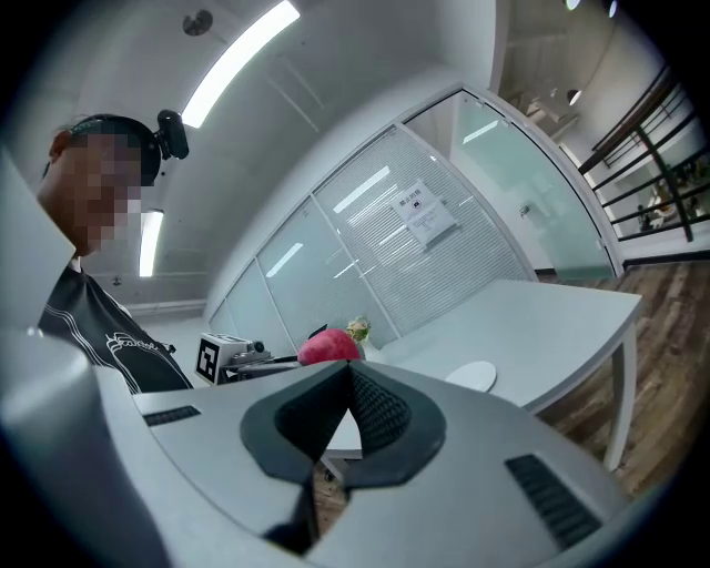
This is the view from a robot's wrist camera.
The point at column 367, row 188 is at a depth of 137.9 cm.
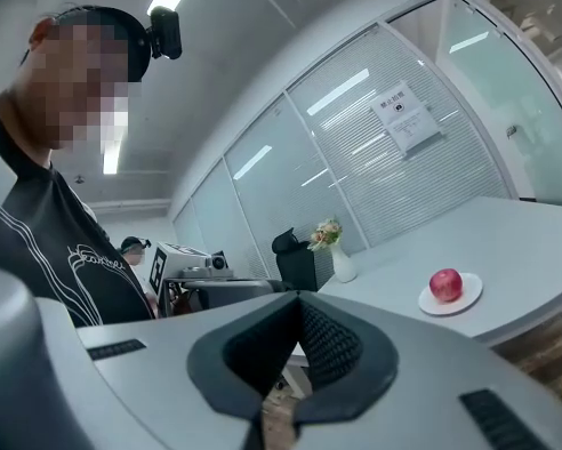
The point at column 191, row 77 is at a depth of 195.8 cm.
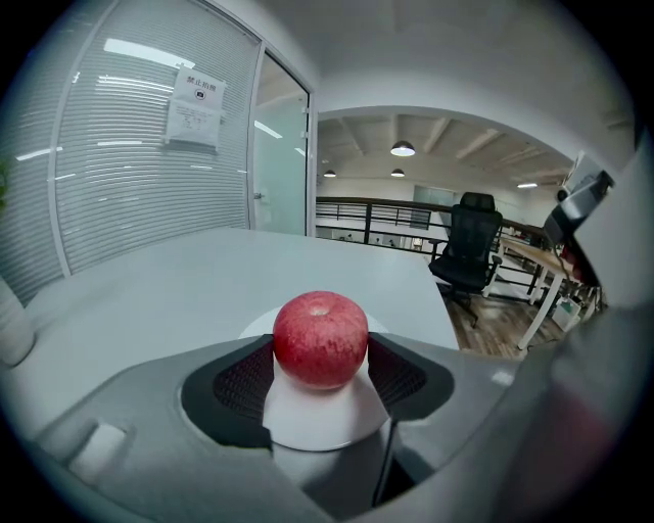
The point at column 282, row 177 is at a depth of 140.7 cm.
